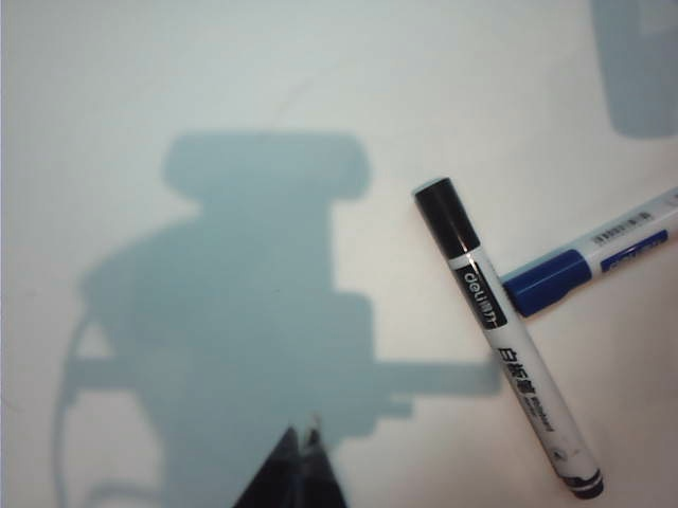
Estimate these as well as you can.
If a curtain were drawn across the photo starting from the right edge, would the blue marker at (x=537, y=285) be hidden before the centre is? yes
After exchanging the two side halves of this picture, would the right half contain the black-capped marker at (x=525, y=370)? no
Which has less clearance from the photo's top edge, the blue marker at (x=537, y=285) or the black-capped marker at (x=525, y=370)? the blue marker
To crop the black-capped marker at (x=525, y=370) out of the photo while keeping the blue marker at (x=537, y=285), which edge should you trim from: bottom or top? bottom
